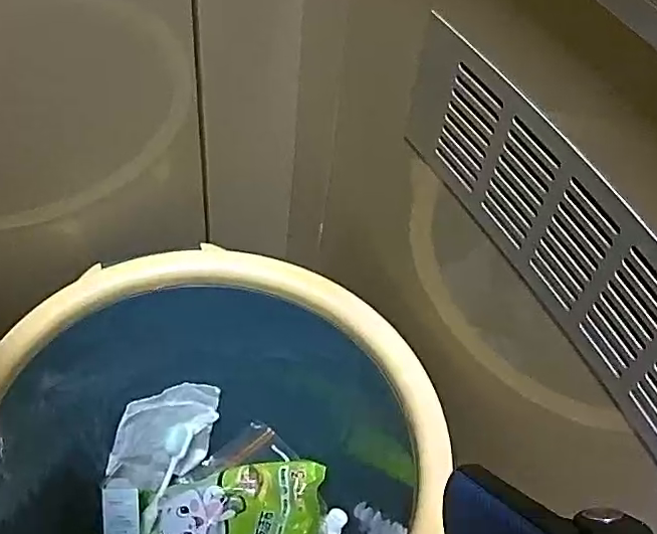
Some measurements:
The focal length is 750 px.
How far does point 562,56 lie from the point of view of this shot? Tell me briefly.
About 27.0 centimetres.
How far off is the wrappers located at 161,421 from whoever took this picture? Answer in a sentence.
It's roughly 57.6 centimetres from the lens.
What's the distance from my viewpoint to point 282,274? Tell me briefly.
Depth: 47.2 centimetres.
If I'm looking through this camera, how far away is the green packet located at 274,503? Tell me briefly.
About 55.0 centimetres from the camera.
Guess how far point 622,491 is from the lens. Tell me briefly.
Close to 33.2 centimetres.
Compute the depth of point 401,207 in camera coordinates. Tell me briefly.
Around 43.0 centimetres.
